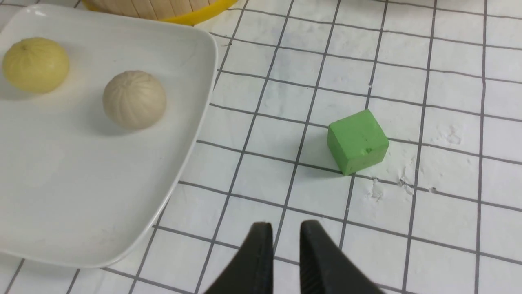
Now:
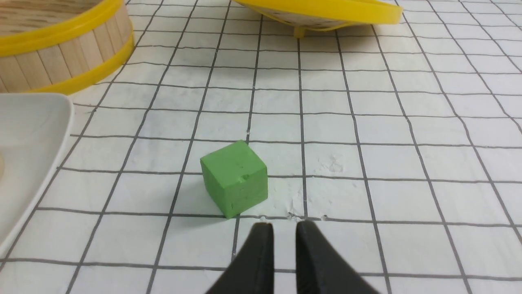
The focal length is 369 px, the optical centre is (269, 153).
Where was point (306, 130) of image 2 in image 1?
[430, 91]
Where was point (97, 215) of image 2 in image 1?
[239, 153]
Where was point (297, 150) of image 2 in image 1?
[417, 113]
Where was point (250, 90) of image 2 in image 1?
[378, 31]
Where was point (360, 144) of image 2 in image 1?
[484, 116]
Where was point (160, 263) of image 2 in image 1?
[288, 204]
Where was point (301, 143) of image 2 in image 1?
[422, 105]
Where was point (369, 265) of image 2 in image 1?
[464, 241]
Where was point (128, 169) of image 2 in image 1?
[261, 112]
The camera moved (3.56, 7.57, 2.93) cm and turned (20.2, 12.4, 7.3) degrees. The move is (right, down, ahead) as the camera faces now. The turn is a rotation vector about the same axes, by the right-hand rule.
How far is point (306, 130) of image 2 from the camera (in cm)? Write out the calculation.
Match in image 1: (430, 91)
Lens distortion: small
Without the rotation = (430, 91) rotated by (-20.2, -12.4, -7.3) degrees = (341, 209)
Parallax in y = 209 − 130 = 79 px
Pixels from centre = 209 − 153 = 56 px
Depth = (focal length × move down − pixels from centre × move ahead) / parallax = (369 × 7.57 − 56 × 2.93) / 79 = (2793.33 − 164.08) / 79 = 2629.25 / 79 = 33.3 cm
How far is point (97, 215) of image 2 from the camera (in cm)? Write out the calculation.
Match in image 1: (239, 153)
Lens distortion: small
Without the rotation = (239, 153) rotated by (-20.2, -12.4, -7.3) degrees = (159, 302)
Parallax in y = 302 − 215 = 87 px
Pixels from centre = 302 − 153 = 149 px
Depth = (focal length × move down − pixels from centre × move ahead) / parallax = (369 × 7.57 − 149 × 2.93) / 87 = (2793.33 − 436.57) / 87 = 2356.76 / 87 = 27.1 cm
